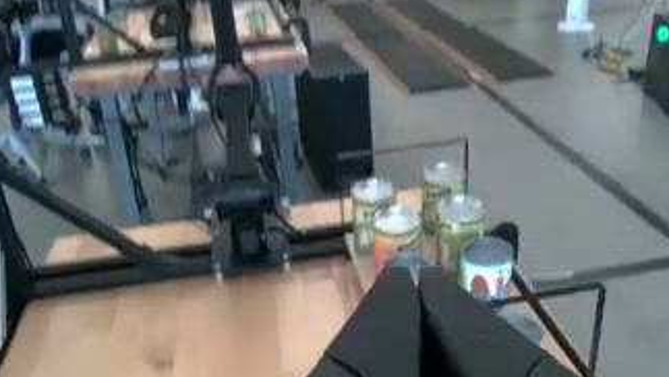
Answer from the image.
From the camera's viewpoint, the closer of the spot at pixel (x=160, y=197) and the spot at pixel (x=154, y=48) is the spot at pixel (x=154, y=48).
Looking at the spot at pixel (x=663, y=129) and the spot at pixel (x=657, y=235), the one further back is the spot at pixel (x=663, y=129).
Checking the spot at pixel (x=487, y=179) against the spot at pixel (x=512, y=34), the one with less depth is the spot at pixel (x=487, y=179).
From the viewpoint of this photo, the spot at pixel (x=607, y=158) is 3.42 m away.
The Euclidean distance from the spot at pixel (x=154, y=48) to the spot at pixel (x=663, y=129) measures 2.80 m.
